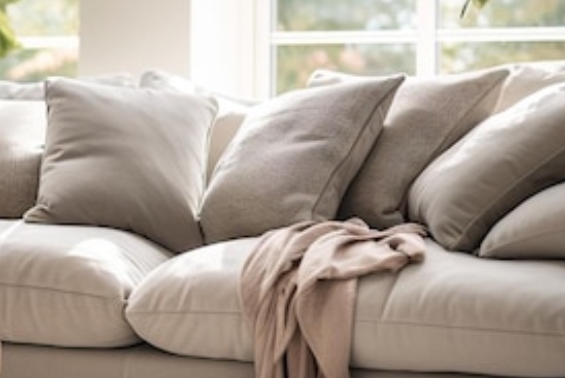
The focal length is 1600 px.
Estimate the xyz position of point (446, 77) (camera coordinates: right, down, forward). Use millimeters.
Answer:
(453, -308, 4457)

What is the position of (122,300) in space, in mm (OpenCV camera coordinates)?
(-390, 272, 3916)

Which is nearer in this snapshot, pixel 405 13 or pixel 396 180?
pixel 396 180

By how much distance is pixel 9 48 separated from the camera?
18.5ft

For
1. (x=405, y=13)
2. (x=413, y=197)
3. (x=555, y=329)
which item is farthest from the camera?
(x=405, y=13)

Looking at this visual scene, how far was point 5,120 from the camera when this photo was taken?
475cm

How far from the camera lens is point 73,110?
14.9ft

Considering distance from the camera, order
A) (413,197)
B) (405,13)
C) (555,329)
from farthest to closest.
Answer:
(405,13) → (413,197) → (555,329)

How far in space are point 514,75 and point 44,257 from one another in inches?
55.5

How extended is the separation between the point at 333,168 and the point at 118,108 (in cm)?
69

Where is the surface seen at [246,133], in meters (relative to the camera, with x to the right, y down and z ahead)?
(-0.10, -0.15, 4.45)

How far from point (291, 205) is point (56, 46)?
201cm

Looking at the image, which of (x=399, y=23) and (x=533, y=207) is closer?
(x=533, y=207)

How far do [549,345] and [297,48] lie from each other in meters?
2.43

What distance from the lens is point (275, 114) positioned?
4.43 metres

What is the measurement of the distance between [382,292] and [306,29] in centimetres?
218

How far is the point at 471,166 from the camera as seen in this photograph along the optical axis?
3946 millimetres

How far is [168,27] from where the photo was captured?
5405 millimetres

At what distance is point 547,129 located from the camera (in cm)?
389

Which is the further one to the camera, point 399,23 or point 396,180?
point 399,23

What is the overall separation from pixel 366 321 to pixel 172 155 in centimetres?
106

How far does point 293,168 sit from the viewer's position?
13.9 ft

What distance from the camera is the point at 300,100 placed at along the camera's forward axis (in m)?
4.42
